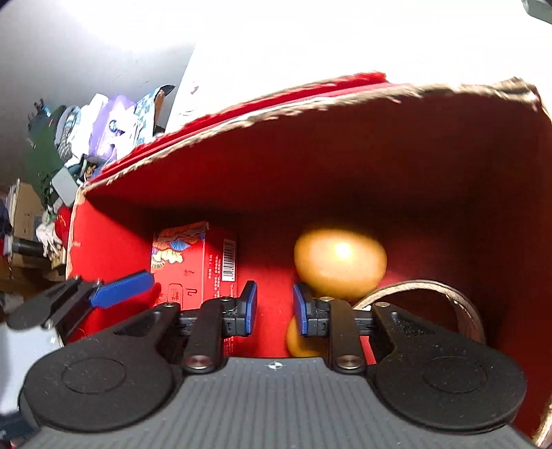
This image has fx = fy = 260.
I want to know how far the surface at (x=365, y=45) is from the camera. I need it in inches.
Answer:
about 8.9 inches
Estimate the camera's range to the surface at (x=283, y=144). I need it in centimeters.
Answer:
about 10.9 centimeters
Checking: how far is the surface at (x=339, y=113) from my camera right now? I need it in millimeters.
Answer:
about 83 millimeters
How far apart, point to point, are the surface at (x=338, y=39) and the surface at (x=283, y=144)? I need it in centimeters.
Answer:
about 24.4 centimeters
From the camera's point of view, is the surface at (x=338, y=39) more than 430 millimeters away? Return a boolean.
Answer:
false
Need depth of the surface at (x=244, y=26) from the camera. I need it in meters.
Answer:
about 0.350 meters
